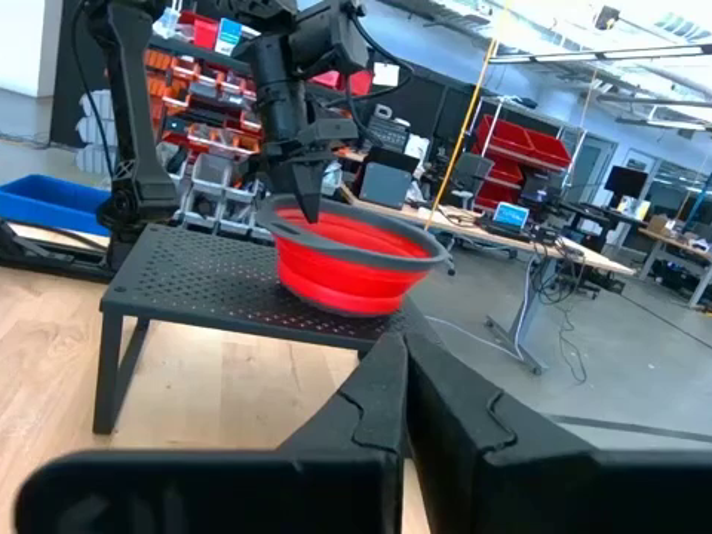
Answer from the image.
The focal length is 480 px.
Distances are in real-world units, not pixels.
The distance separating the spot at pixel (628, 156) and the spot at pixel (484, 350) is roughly 3.82 m.
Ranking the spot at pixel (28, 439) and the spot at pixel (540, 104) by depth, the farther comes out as the spot at pixel (540, 104).
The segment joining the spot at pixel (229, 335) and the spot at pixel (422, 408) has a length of 0.61 m.
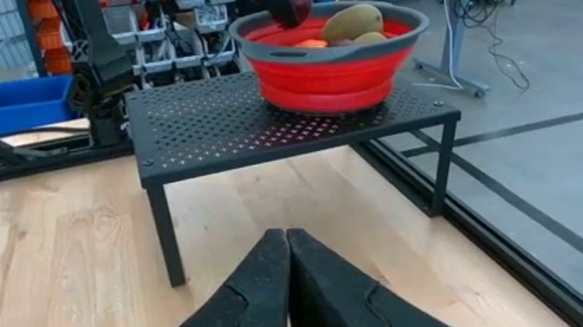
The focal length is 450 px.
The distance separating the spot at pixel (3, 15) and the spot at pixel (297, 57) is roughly 2.67 m.
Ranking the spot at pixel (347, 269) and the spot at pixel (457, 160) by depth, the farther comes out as the spot at pixel (457, 160).
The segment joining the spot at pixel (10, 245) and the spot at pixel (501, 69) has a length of 3.60 m.
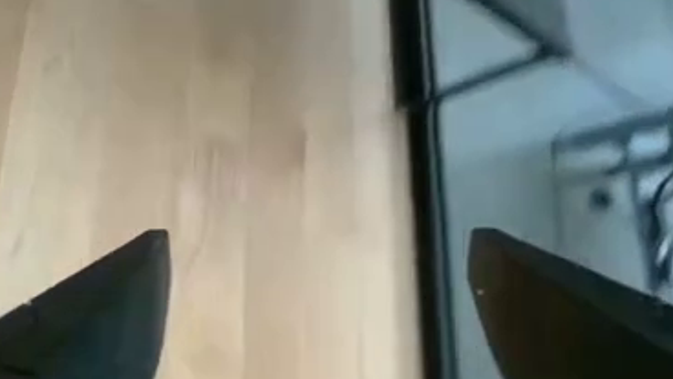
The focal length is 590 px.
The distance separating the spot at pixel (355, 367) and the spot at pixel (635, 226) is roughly 2.81 m.
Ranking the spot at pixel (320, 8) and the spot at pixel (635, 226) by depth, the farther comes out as the spot at pixel (635, 226).
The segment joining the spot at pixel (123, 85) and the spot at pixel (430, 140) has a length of 0.25 m.
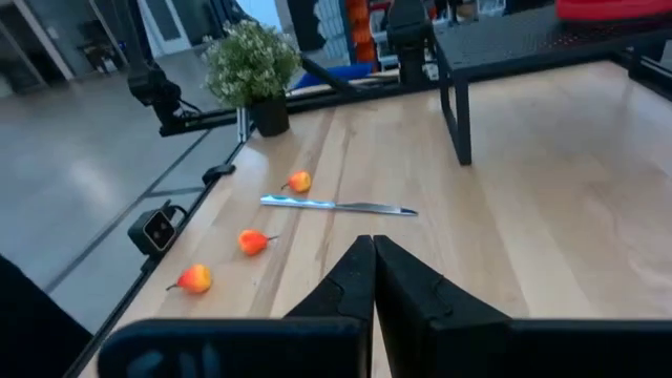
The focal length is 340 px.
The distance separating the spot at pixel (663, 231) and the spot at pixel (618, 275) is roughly 0.08 m.
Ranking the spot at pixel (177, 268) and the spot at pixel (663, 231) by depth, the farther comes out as the spot at pixel (177, 268).
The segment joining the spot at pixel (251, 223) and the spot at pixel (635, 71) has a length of 0.67 m.
